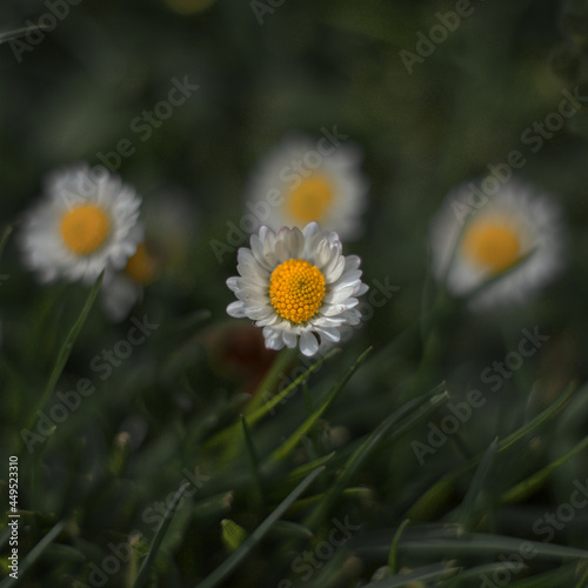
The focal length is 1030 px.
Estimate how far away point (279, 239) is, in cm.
14.4
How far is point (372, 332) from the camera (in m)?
0.200
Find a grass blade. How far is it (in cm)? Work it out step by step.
Location: (66, 351)
Opposite edges: (21, 445), (101, 273)
Size in the image = √((101 - 21)² + (445 - 273)²) = 190 px
True size ≈ 2.7 cm
Depth = focal length · true size / size in the image = 1030 · 2.7 / 190 = 14.6 cm
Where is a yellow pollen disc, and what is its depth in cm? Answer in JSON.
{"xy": [296, 289], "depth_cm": 14.1}
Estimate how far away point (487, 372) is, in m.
0.197
